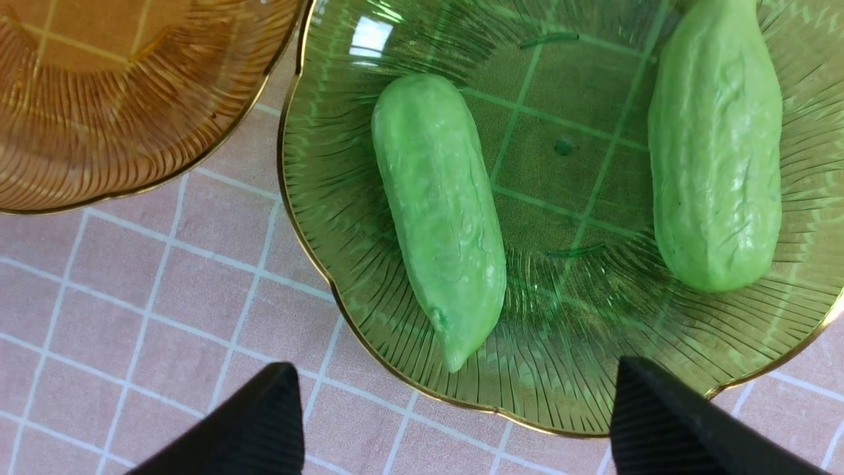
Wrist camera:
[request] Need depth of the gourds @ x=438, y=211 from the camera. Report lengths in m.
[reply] About 0.248 m.
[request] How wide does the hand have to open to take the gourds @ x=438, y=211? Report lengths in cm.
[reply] Approximately 4.4 cm.
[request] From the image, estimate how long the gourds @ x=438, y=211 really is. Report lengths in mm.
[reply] Maybe 119 mm.
